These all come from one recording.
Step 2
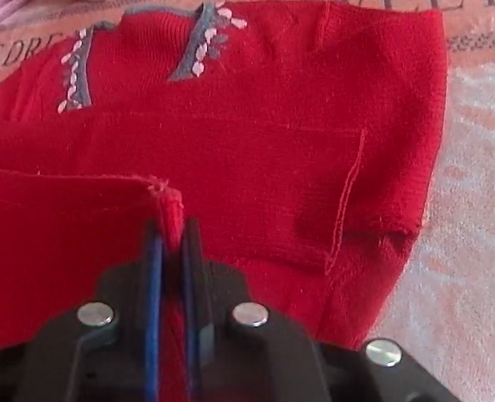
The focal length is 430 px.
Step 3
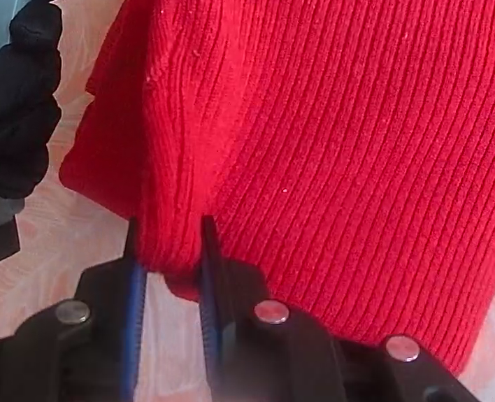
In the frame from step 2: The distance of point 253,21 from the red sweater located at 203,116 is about 9.4 centimeters.
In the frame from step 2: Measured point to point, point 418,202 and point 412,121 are 4.8 centimeters apart.
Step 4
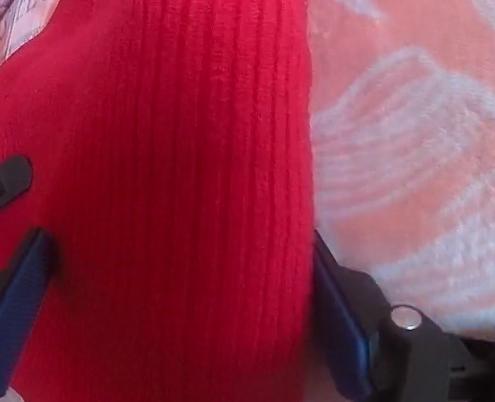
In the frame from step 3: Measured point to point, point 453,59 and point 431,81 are 1.0 centimeters apart.
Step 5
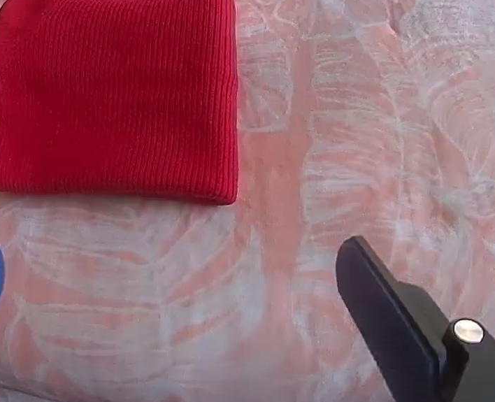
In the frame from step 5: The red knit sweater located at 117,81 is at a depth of 31.1 centimeters.
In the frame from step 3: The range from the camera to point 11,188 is 13.9 centimeters.
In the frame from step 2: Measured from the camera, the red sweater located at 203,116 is 29.1 centimeters away.
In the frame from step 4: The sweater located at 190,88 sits 8.7 centimeters from the camera.
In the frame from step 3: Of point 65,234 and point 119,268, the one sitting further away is point 65,234.
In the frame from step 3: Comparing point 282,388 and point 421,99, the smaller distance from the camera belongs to point 282,388.
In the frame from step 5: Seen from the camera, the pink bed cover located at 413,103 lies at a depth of 33.9 centimeters.
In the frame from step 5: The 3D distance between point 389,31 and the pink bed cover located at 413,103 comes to 8.3 centimeters.
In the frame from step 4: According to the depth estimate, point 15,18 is 36.9 centimeters from the camera.
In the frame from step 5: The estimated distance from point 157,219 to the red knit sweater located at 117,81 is 11.1 centimeters.
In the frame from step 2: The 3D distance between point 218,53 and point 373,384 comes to 28.5 centimeters.
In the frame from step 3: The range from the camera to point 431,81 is 11.1 centimeters.
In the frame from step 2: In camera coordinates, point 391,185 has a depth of 21.8 centimeters.
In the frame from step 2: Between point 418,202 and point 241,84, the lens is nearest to point 418,202.
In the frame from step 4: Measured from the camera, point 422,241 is 9.5 centimeters away.
